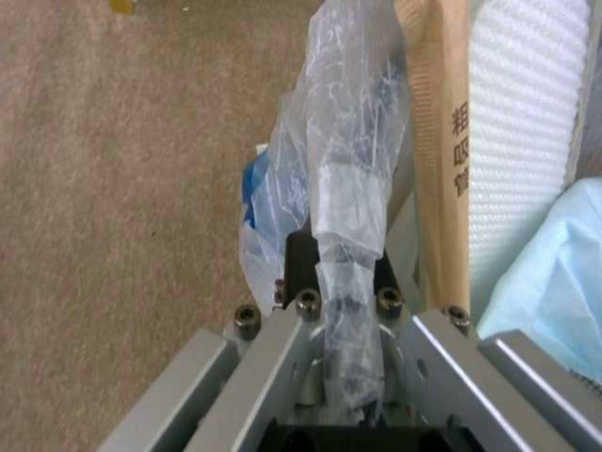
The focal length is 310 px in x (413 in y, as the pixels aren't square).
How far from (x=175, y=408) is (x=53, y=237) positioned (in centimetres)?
36.8

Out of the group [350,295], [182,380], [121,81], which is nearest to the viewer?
[182,380]

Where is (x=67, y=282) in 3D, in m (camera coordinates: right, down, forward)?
(-0.251, 0.044, 0.325)

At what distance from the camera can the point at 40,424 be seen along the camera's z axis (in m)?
0.288

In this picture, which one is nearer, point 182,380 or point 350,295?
point 182,380

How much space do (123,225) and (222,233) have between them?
11.3 cm

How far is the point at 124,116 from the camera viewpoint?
391 mm

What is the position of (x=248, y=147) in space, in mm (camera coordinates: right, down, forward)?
(-69, -81, 409)

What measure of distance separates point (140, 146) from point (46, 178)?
0.106 m

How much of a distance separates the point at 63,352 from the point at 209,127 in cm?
25.0

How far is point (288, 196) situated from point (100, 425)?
0.287 m

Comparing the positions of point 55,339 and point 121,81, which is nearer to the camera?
point 55,339

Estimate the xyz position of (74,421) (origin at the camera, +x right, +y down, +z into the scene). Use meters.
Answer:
(-0.220, 0.141, 0.294)

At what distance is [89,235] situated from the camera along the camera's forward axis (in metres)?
0.343

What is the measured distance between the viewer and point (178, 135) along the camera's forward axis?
39.5 cm

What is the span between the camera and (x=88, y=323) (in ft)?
1.045

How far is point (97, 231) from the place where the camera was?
1.134 feet

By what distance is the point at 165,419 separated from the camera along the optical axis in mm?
63

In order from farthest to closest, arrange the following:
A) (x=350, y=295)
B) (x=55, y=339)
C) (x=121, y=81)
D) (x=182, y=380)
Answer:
(x=121, y=81), (x=55, y=339), (x=350, y=295), (x=182, y=380)

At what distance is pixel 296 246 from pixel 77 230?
0.333 meters

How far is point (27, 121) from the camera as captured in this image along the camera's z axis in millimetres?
370

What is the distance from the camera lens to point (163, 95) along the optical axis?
0.408 metres

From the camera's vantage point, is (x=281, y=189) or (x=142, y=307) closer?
(x=281, y=189)
